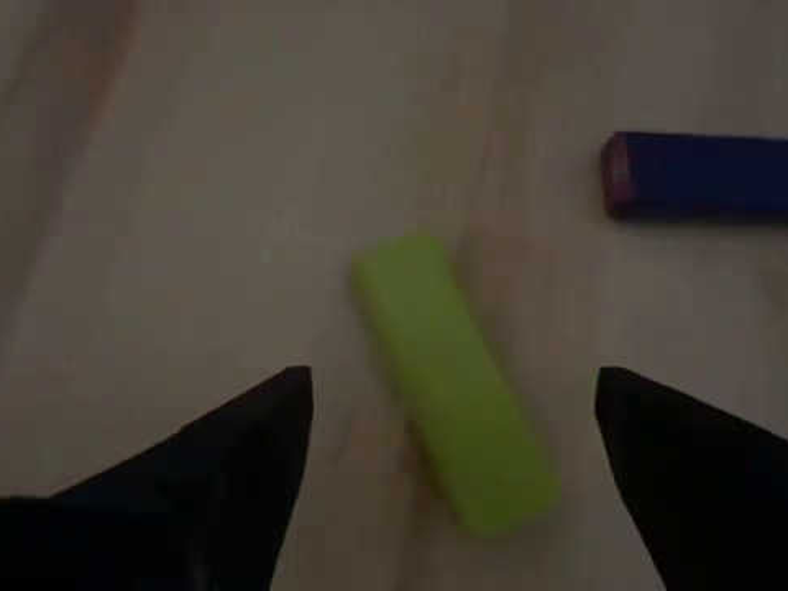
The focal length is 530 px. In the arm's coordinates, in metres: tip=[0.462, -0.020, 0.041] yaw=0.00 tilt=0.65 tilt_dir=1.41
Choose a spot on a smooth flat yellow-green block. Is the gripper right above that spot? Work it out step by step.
Smooth flat yellow-green block: pixel (455, 381)
Going straight down, the gripper lands at: (438, 403)
Error right in the picture ≈ 0.004 m
Error up in the picture ≈ 0.005 m
Picture right, in the arm's axes = (cos(yaw), sin(yaw)) = (cos(0.00), sin(0.00)) = (1.000, 0.000)
Picture up, in the arm's axes = (-sin(yaw), cos(yaw)) = (0.000, 1.000)
Move = error right × picture right + error up × picture up = 0.004 × (1.000, 0.000) + 0.005 × (0.000, 1.000) = (0.004, 0.005) m
Goal = tip + move = (0.462, -0.020) + (0.004, 0.005) = (0.466, -0.015) m
Distance to move = √(0.004² + 0.005²) = 0.006 m
Lined up (within 0.02 m)? 0.006 < 0.02, so yes
